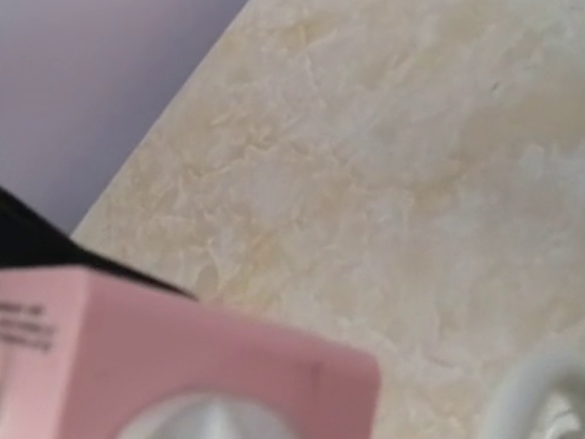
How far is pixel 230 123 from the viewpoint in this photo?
1.844 ft

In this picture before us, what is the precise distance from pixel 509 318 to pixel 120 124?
0.419 m

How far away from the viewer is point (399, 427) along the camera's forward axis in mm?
358

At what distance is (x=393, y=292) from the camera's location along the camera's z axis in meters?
0.397

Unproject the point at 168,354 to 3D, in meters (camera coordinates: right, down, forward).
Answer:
(-0.017, 0.019, 0.107)

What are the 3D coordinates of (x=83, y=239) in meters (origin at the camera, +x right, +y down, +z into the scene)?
(-0.171, 0.016, 0.633)

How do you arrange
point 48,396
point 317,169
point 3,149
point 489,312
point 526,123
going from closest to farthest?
point 48,396 < point 489,312 < point 526,123 < point 317,169 < point 3,149

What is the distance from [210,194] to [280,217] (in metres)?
0.079

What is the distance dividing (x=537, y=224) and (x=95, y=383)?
0.964 ft

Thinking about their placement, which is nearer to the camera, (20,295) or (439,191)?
(20,295)

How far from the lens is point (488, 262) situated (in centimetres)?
36.7

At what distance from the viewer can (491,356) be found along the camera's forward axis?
344 mm

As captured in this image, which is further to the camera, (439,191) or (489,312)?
(439,191)

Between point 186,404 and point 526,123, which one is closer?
point 186,404

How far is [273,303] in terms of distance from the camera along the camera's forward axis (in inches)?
17.72

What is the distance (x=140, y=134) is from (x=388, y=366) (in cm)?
37.6

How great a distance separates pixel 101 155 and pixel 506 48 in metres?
0.379

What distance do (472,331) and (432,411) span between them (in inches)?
1.61

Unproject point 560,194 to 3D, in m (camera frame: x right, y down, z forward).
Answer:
(0.124, -0.012, 0.357)

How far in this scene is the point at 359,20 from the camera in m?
0.514

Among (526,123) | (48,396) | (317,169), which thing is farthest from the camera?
(317,169)

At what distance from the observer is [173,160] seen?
59.2 cm

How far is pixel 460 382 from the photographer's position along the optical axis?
349mm
